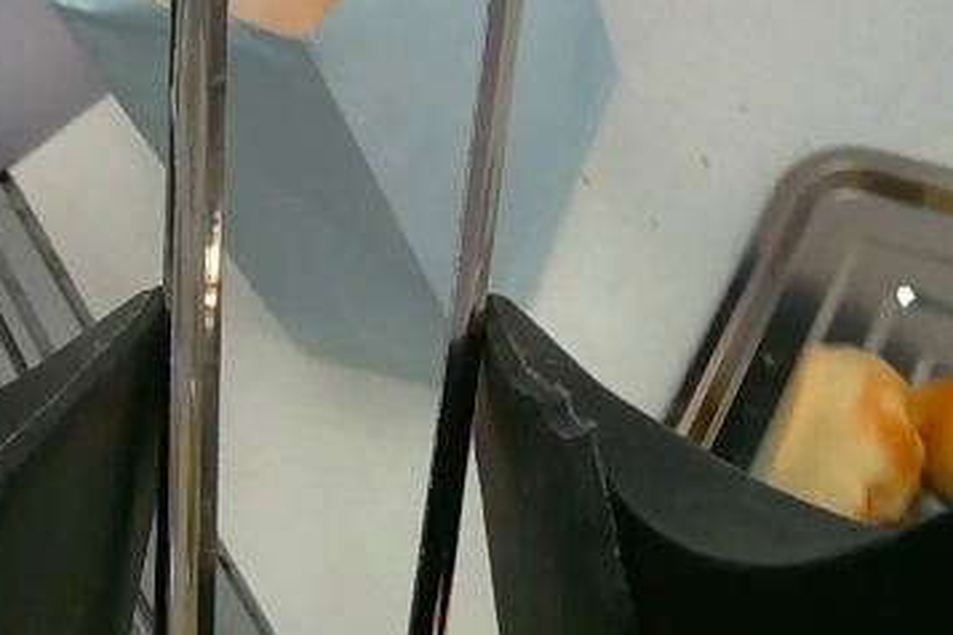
the tray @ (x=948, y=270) horizontal offset from tool tip (cm) ... 26.3 right
gripper tip distance to the bag @ (x=351, y=81) (cm) ... 17.3
fingers to the tray forward along the approach axis (cm) ... 18.8
